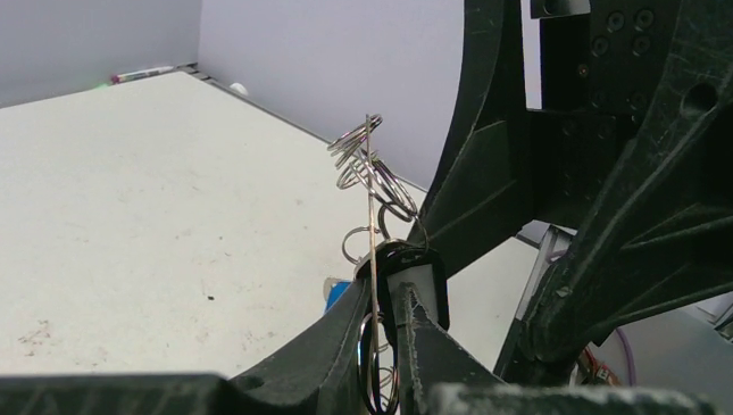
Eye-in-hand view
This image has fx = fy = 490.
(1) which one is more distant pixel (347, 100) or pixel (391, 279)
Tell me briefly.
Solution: Checking pixel (347, 100) against pixel (391, 279), the farther from the camera turns out to be pixel (347, 100).
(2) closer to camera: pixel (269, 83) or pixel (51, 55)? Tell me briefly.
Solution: Of the two, pixel (269, 83) and pixel (51, 55), the one nearest the camera is pixel (51, 55).
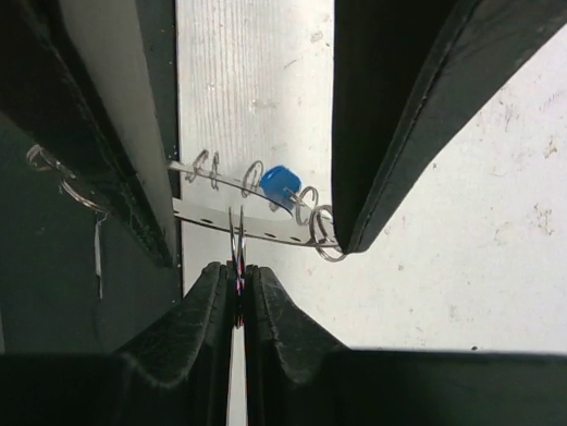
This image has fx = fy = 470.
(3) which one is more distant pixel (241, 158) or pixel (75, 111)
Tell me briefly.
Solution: Checking pixel (241, 158) against pixel (75, 111), the farther from the camera turns out to be pixel (241, 158).
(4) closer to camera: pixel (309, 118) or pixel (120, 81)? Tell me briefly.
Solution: Of the two, pixel (309, 118) and pixel (120, 81), the one nearest the camera is pixel (120, 81).
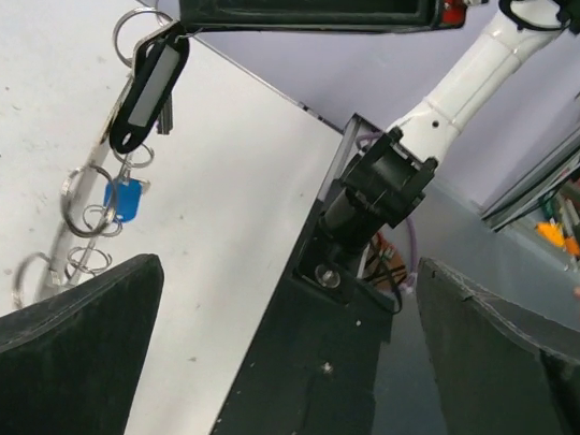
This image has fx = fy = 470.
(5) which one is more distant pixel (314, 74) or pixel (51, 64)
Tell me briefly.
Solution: Checking pixel (314, 74) against pixel (51, 64), the farther from the camera turns out to be pixel (314, 74).
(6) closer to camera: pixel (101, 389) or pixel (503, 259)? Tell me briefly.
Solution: Of the two, pixel (101, 389) and pixel (503, 259), the one nearest the camera is pixel (101, 389).
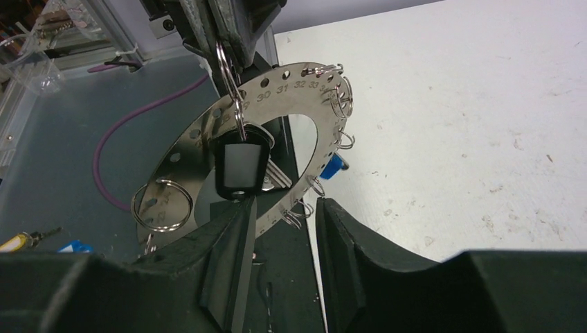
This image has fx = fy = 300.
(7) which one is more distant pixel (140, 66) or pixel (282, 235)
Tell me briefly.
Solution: Checking pixel (140, 66) against pixel (282, 235), the farther from the camera turns out to be pixel (140, 66).
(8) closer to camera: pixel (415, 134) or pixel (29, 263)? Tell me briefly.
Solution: Of the two, pixel (415, 134) and pixel (29, 263), the one nearest the camera is pixel (29, 263).
